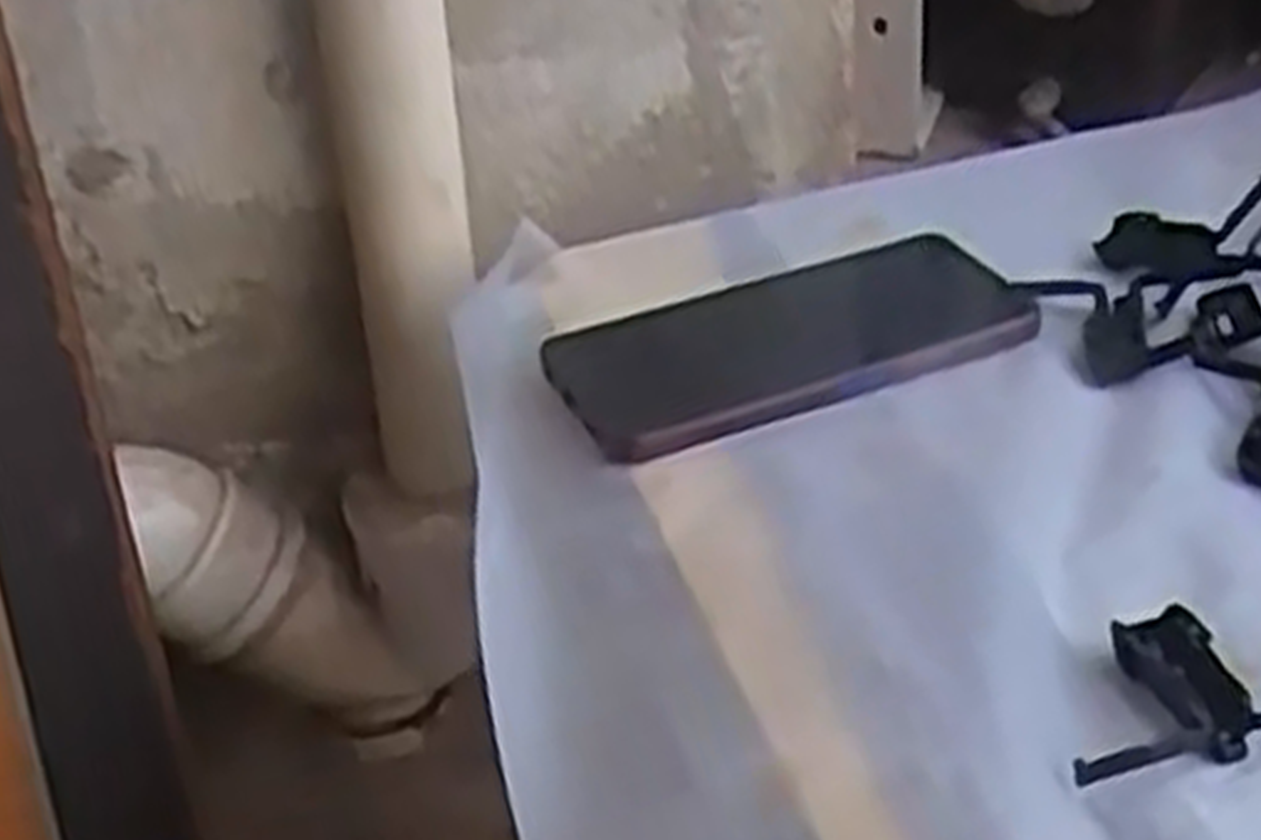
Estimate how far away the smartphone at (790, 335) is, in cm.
61.0
